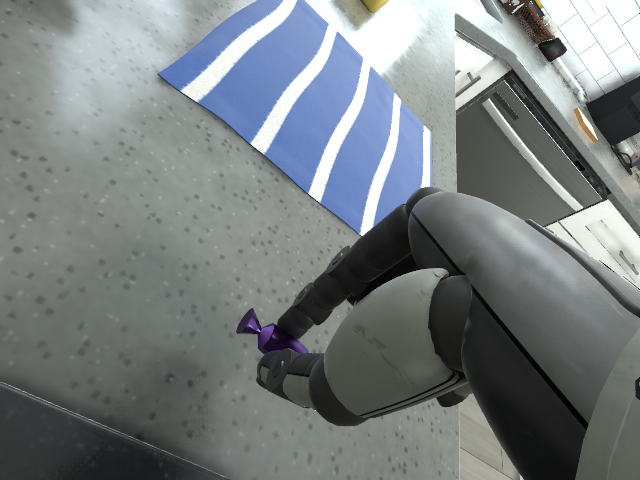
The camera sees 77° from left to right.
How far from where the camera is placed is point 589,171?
1355mm

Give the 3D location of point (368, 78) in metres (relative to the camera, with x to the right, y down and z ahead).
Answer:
(0.050, -0.167, 0.416)

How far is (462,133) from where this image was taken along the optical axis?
133.9 cm

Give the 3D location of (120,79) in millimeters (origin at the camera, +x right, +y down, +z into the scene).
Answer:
(-107, -86, 214)

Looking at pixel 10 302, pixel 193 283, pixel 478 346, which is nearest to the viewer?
pixel 478 346

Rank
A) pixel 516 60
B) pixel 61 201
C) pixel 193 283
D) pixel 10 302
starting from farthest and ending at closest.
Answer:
pixel 516 60 → pixel 193 283 → pixel 61 201 → pixel 10 302

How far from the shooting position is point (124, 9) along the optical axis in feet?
0.781

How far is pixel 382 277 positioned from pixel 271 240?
0.354ft

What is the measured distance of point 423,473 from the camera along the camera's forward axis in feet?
0.766

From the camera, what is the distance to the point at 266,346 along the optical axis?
0.480 ft

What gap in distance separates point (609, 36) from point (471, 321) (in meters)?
2.038

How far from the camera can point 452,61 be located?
658 mm

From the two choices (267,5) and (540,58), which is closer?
(267,5)

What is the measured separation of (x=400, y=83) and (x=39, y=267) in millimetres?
422

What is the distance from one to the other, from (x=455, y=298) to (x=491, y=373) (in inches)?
0.63

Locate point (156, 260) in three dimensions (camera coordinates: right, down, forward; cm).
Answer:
(-7.5, 0.9, 18.4)

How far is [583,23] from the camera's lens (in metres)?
1.563

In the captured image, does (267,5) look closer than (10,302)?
No

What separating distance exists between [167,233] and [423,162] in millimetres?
295

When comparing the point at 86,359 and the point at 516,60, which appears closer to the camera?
the point at 86,359

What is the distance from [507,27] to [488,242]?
1432mm

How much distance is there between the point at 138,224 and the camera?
0.186 metres

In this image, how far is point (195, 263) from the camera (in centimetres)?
19.6
